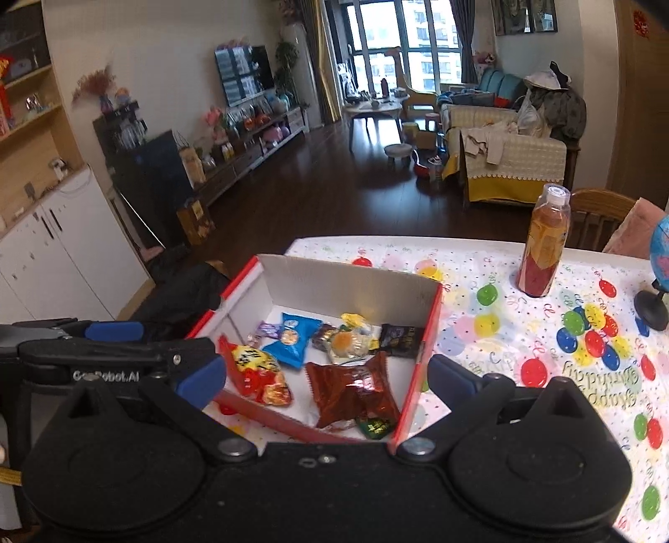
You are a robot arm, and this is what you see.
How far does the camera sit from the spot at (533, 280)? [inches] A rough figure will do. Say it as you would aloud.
Seventeen inches.
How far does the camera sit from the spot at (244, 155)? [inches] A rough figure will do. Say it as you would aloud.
One hundred fourteen inches.
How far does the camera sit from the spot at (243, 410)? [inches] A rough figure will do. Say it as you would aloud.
Fourteen inches.
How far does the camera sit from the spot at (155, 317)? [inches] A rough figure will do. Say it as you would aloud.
Twenty-two inches.
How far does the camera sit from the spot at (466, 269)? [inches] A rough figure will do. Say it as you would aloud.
Twenty-one inches.
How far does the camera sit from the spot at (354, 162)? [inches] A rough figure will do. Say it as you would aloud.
One hundred nineteen inches.
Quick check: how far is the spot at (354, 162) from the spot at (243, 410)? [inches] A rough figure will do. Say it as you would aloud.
One hundred twenty inches.
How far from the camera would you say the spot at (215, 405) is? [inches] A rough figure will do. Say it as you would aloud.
Sixteen inches.
